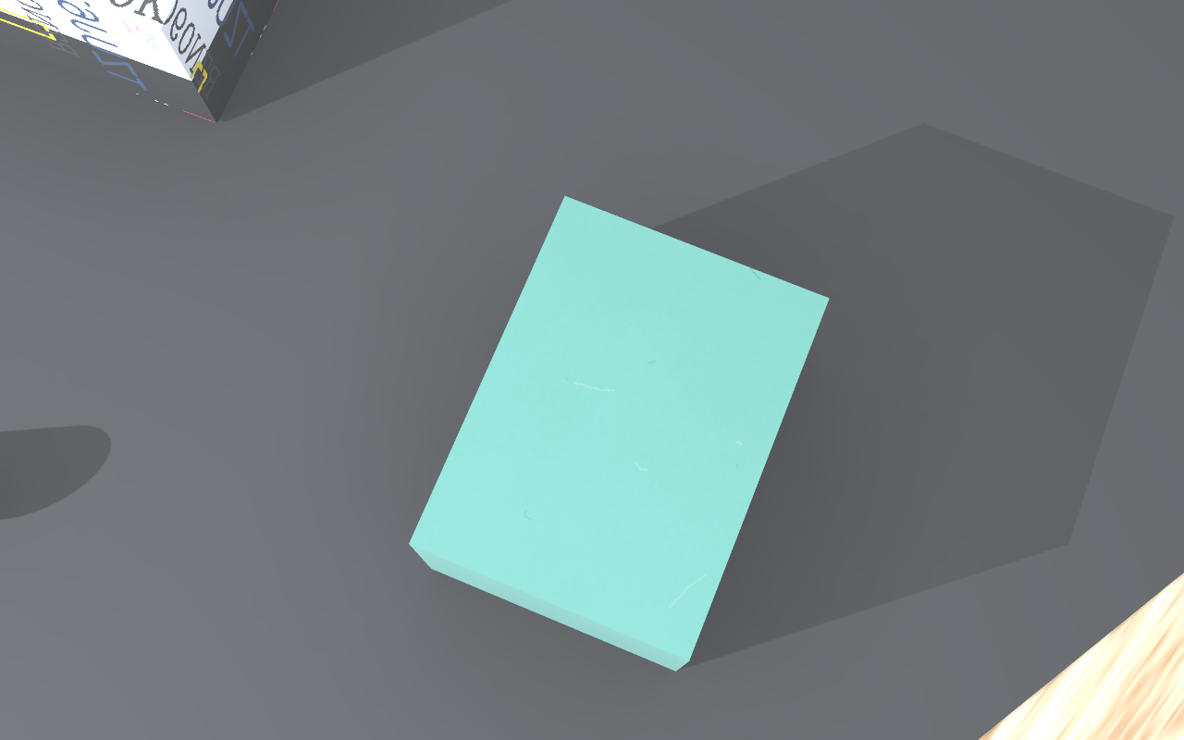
Between the block near (x=620, y=433) and pixel (x=753, y=260), the greater distance from the camera belongs to pixel (x=753, y=260).
Straight-line distance, pixel (x=594, y=584) to the block near (x=620, y=433): 0.025 m.
Ranking pixel (x=1075, y=548) and pixel (x=594, y=584) by depth, the farther comes out as pixel (x=1075, y=548).
The distance between the lens and pixel (x=453, y=405) is 0.261 m.
